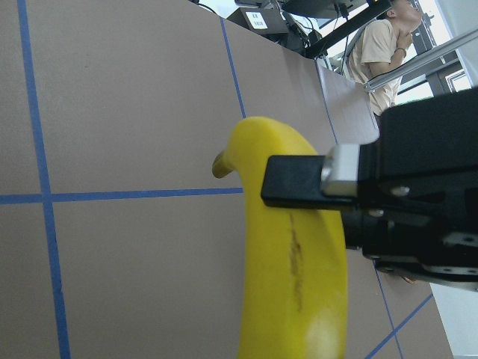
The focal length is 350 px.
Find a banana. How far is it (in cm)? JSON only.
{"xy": [294, 302], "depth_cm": 13.6}
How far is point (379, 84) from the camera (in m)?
1.291
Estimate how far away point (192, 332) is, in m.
0.473
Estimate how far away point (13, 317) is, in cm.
33.4
